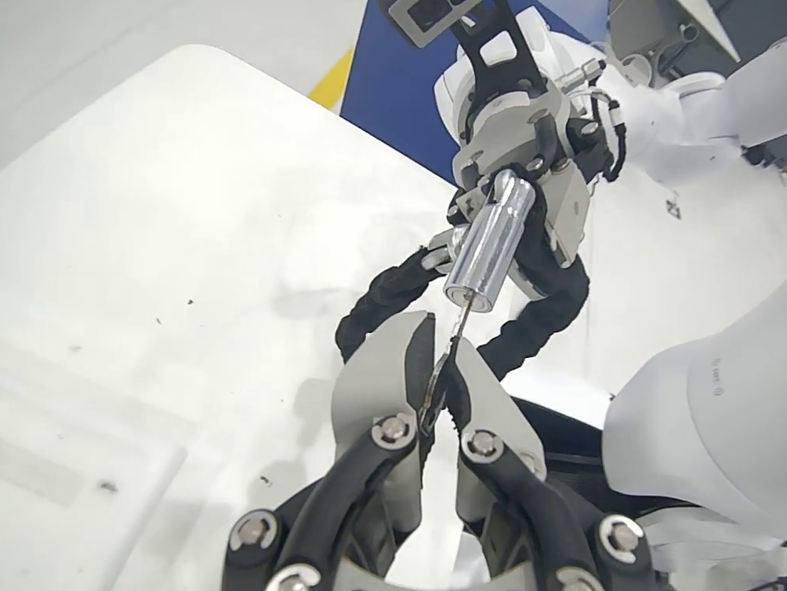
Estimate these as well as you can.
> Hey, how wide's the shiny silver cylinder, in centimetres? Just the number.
1.7
